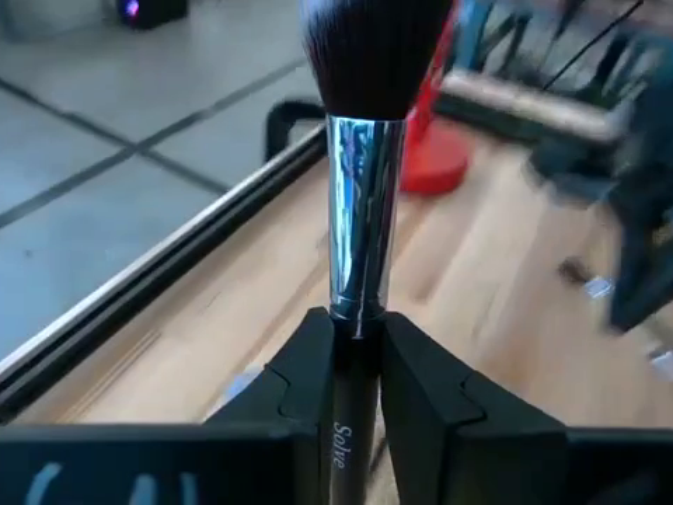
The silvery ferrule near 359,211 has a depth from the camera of 8.4 centimetres.
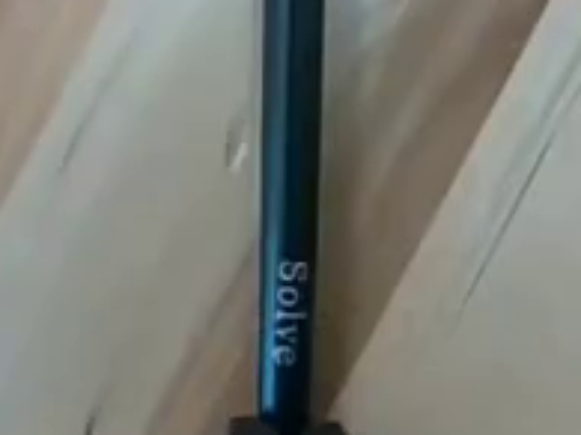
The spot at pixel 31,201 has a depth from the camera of 9.9 centimetres.
